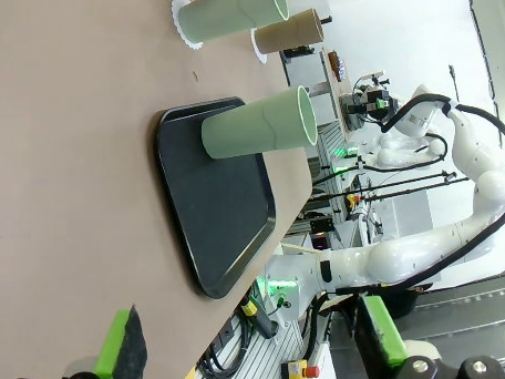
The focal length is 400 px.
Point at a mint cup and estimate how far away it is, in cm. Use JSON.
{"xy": [277, 122], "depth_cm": 53.7}
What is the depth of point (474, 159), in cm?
100.8
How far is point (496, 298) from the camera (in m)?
3.793
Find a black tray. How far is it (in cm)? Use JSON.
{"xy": [220, 200], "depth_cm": 61.2}
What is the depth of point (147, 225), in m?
0.437
